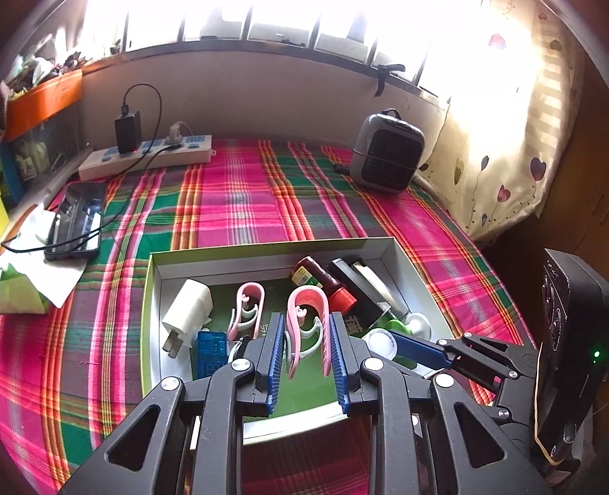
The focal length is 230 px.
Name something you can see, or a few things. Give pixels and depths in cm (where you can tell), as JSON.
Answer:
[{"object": "shallow green box", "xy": [152, 304], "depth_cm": 15.1}, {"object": "grey heater", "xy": [385, 154], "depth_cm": 33.9}, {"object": "white charger plug", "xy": [187, 308], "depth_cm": 14.2}, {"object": "white power strip", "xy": [149, 156], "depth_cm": 29.0}, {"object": "plaid-covered bench", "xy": [235, 197], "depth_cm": 28.4}, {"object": "phone", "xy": [76, 221]}]

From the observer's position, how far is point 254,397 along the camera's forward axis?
6.6cm

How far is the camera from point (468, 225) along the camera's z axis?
1.620 ft

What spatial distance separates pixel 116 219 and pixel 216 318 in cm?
19.1

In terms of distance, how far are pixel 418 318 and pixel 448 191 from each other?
50.2 centimetres

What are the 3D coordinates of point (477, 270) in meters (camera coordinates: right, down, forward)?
(0.292, 0.019, 0.314)

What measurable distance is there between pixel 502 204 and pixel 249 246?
657mm

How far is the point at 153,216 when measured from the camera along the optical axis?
0.232 metres

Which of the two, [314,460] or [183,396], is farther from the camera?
[314,460]

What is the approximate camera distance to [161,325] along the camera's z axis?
159mm

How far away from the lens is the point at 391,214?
351 millimetres

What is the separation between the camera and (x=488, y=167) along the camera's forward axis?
1.404 ft

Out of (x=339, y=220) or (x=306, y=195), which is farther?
(x=306, y=195)

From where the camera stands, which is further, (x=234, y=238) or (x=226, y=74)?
(x=226, y=74)

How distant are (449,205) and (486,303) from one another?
343mm

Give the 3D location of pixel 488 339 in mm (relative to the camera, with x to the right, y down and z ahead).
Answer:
(142, 62, 131)

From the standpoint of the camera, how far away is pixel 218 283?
0.651 feet

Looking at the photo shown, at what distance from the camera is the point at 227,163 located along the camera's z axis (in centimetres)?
35.0
